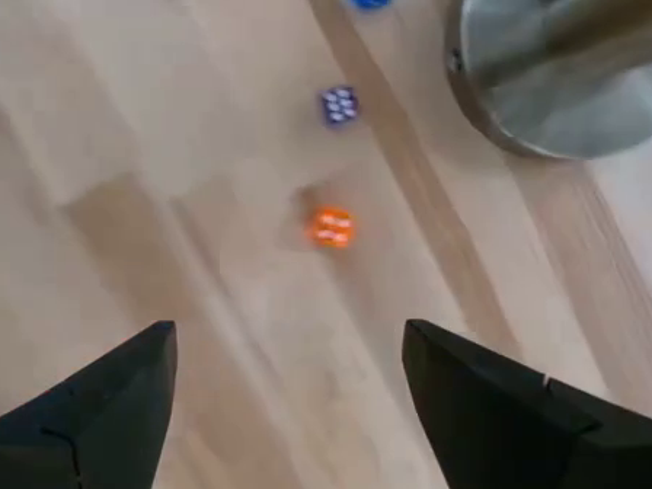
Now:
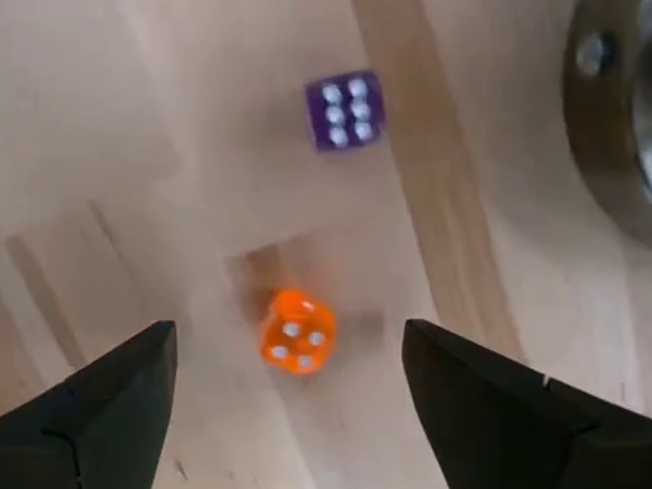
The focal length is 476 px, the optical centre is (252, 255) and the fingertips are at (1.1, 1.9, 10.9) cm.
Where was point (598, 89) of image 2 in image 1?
[459, 78]
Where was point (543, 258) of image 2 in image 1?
[461, 169]
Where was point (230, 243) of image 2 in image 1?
[289, 186]
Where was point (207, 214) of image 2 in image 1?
[275, 171]
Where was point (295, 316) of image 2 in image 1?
[330, 218]
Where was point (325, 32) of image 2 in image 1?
[321, 67]
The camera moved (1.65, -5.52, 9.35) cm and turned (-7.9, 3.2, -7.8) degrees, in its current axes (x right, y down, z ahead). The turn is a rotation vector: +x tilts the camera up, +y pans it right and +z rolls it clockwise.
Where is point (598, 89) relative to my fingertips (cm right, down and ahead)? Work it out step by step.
Match in image 1: (459, 78)
Lens distortion: small
With the camera's turn undone = (459, 78) rotated by (7.9, -3.2, 7.8) degrees = (466, 34)
Parallax in x = 466 − 598 = -132 px
Pixels from centre = 466 − 252 = 214 px
Depth = (focal length × move right − pixels from centre × move ahead) ÷ parallax = (476 × 1.65 − 214 × 9.35) ÷ (-132) = (785.4 − 2000.9) ÷ (-132) = -1215.5 ÷ (-132) = 9.2 cm
Right of the camera = (x − centre x) × depth ÷ focal length = (598 − 252) × 9.2 ÷ 476 = 6.7 cm
Down from the camera = (y − centre y) × depth ÷ focal length = (89 − 255) × 9.2 ÷ 476 = -3.2 cm
From the fingertips = (right, down, depth) − fingertips = (6.7, -3.2, 9.2) − (1.1, 1.9, 10.9) = (5.6, -5.1, -1.7) cm
Between the fingers? no
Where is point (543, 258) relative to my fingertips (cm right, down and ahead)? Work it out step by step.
Match in image 1: (461, 169)
Lens distortion: small
With the camera's turn undone = (461, 169) rotated by (7.9, -3.2, 7.8) degrees = (450, 130)
Parallax in y = 130 − 258 = -128 px
Pixels from centre = 130 − 255 = -125 px
Depth = (focal length × move down − pixels from centre × move ahead) ÷ parallax = (476 × (-5.52) − (-125) × 9.35) ÷ (-128) = (-2627.52 − (-1168.75)) ÷ (-128) = -1458.77 ÷ (-128) = 11.4 cm
Right of the camera = (x − centre x) × depth ÷ focal length = (543 − 252) × 11.4 ÷ 476 = 7.0 cm
Down from the camera = (y − centre y) × depth ÷ focal length = (258 − 255) × 11.4 ÷ 476 = 0.1 cm
From the fingertips = (right, down, depth) − fingertips = (7.0, 0.1, 11.4) − (1.1, 1.9, 10.9) = (5.9, -1.8, 0.5) cm
Between the fingers? no
